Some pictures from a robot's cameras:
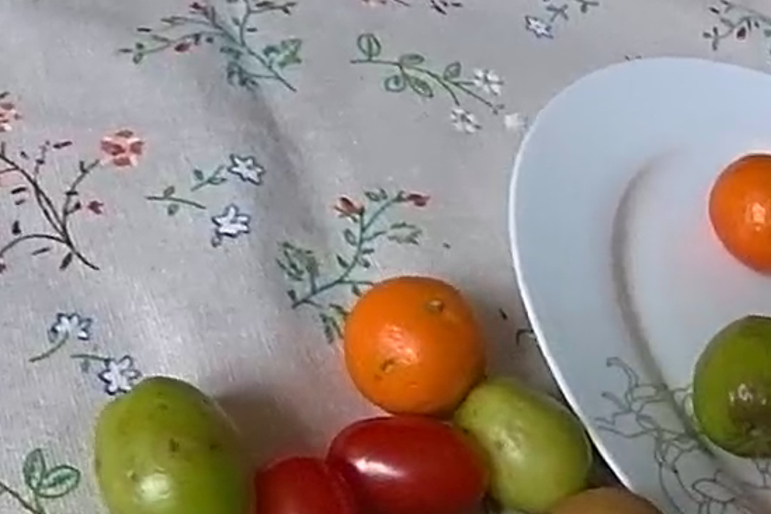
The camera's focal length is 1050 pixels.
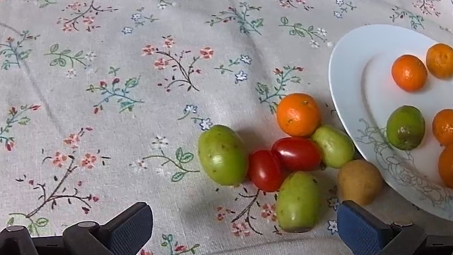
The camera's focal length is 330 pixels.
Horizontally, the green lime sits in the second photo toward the right.
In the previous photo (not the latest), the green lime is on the right.
